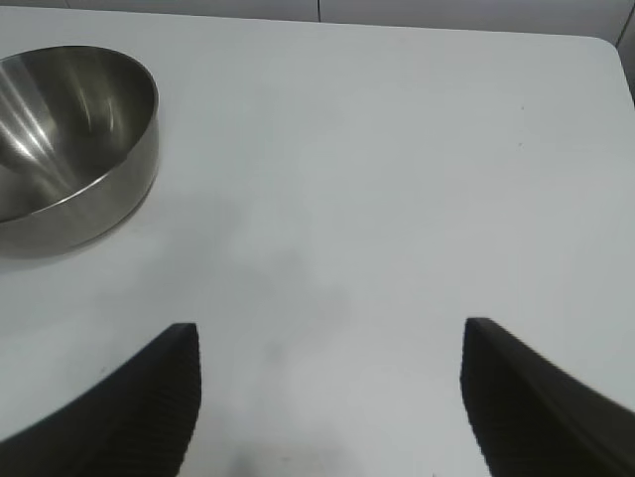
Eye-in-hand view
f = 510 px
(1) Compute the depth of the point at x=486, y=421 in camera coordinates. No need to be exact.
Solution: About 4in from the camera.
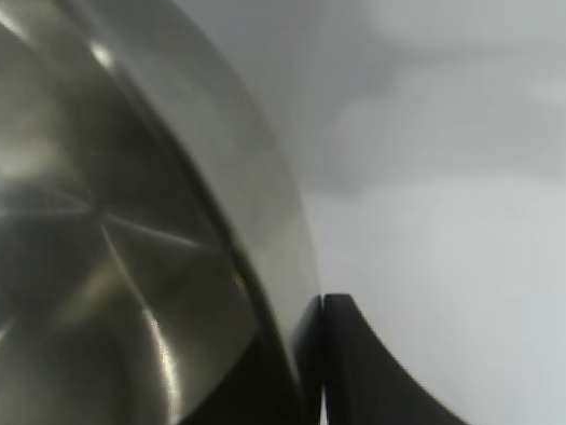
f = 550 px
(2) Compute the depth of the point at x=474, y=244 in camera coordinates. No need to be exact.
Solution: About 7in from the camera.
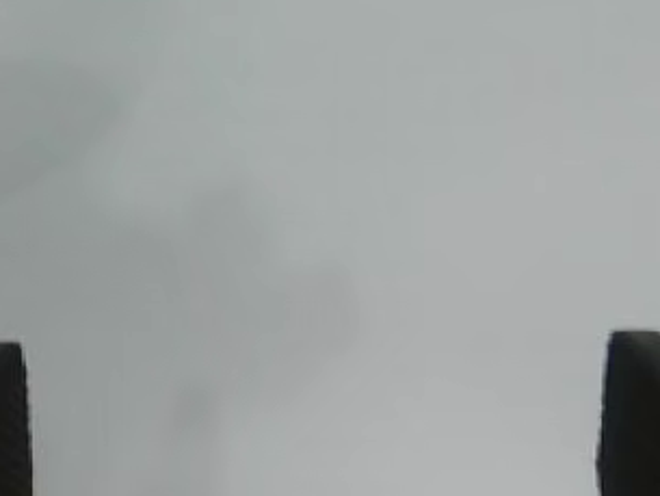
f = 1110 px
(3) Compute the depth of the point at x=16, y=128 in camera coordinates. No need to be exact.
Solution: About 16in from the camera.
